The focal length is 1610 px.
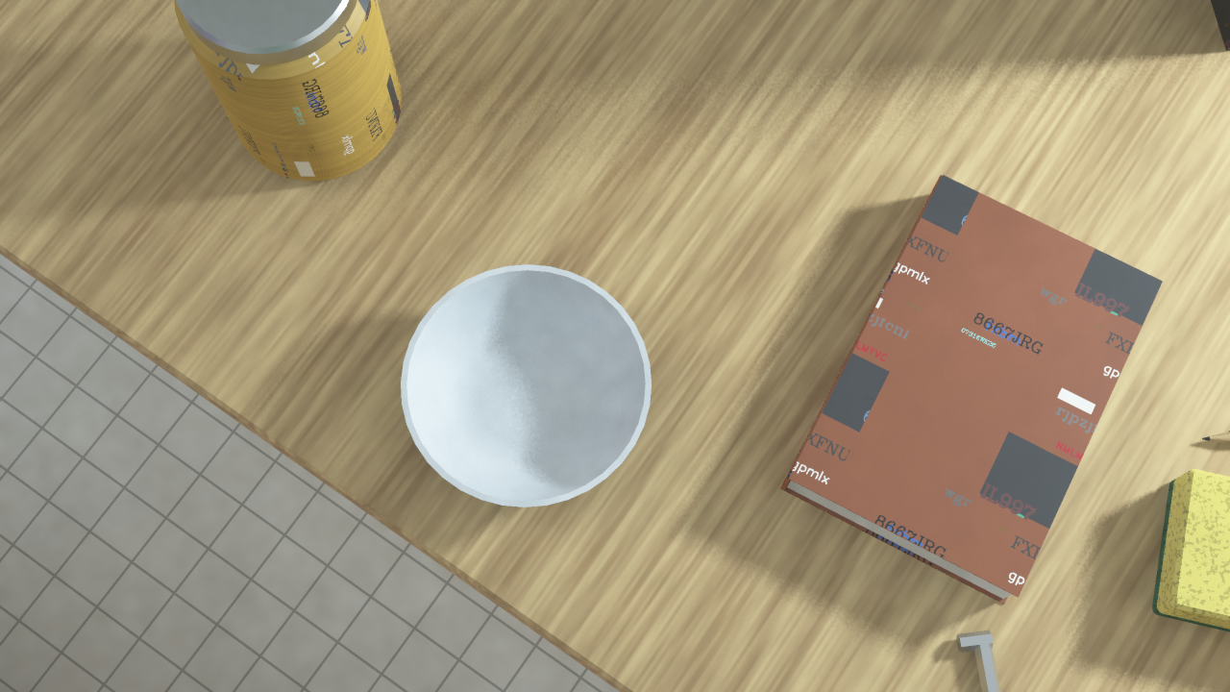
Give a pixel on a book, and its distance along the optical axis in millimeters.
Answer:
(973, 389), 785 millimeters

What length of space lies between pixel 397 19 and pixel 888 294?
0.994 feet

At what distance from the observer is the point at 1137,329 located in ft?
2.607

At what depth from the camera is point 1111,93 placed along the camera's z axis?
86.0 cm

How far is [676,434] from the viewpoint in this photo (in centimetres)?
80.6

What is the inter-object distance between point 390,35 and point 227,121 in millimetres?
99

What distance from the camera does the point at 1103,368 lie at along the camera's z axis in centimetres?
78.9

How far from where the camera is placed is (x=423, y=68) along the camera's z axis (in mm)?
860

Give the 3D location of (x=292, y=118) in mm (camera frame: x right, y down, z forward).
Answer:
(-152, -107, 760)

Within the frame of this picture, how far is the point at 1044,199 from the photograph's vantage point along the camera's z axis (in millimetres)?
843

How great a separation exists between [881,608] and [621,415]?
0.158 meters

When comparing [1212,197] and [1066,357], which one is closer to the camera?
[1066,357]

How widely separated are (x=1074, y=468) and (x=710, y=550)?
0.591 feet

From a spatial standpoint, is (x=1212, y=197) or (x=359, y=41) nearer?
(x=359, y=41)

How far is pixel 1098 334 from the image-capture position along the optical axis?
793 millimetres

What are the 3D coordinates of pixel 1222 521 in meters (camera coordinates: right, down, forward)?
(0.290, 0.084, 0.767)

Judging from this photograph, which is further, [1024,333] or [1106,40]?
[1106,40]

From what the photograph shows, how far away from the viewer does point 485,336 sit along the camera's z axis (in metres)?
0.811
